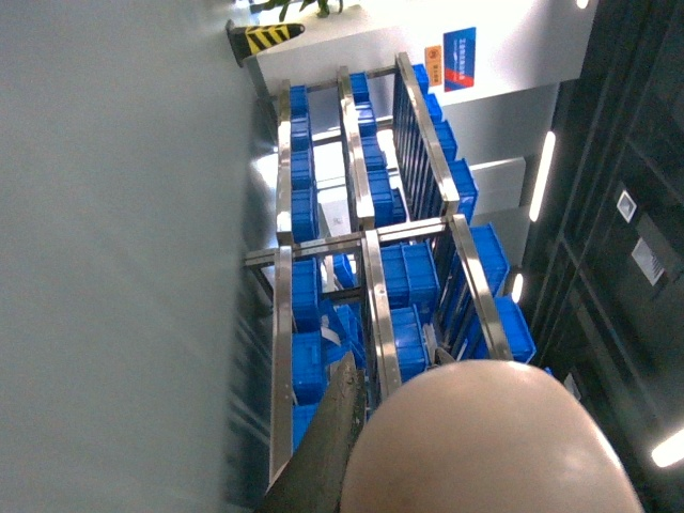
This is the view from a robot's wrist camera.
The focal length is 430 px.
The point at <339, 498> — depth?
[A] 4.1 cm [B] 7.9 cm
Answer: [B]
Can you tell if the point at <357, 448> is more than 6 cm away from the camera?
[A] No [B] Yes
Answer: [B]
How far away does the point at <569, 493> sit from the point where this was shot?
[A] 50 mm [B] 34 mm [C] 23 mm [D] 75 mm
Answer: [D]
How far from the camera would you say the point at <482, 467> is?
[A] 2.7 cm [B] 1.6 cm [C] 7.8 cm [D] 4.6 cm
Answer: [C]
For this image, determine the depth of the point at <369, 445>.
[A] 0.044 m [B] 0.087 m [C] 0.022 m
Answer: [B]
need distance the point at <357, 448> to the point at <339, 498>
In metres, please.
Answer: 0.011 m
